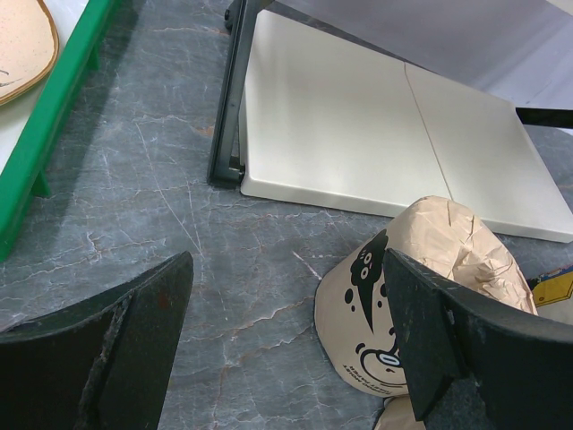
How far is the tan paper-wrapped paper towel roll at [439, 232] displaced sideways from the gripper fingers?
It's 9 centimeters to the right.

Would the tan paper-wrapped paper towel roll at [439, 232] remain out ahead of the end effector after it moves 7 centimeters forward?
no

